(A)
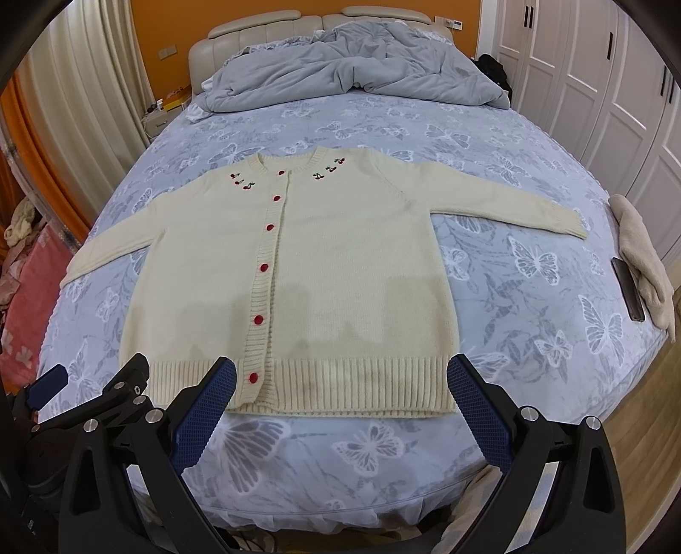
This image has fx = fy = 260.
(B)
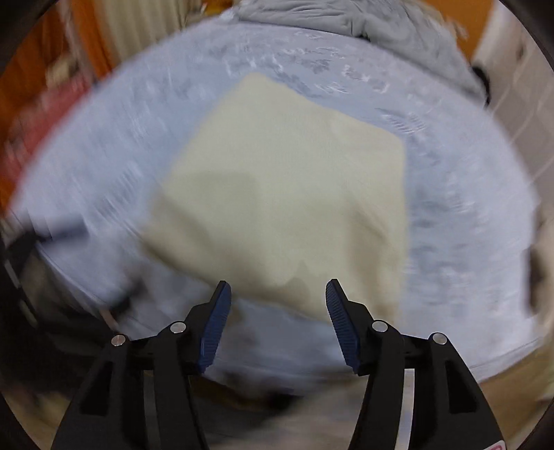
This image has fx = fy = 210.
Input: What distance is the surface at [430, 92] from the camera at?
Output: 479 mm.
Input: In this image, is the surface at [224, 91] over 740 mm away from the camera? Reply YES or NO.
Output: NO.
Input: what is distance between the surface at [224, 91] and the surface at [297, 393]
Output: 476 mm.
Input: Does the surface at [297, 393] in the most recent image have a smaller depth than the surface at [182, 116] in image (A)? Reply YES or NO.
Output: YES.
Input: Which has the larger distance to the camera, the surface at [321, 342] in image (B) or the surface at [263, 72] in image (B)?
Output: The surface at [263, 72] in image (B).
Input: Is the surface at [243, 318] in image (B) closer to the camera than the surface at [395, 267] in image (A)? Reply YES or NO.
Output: YES.
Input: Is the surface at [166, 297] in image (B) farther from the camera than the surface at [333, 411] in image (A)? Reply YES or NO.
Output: NO.
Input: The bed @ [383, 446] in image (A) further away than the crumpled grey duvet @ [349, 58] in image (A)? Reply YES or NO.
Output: NO.
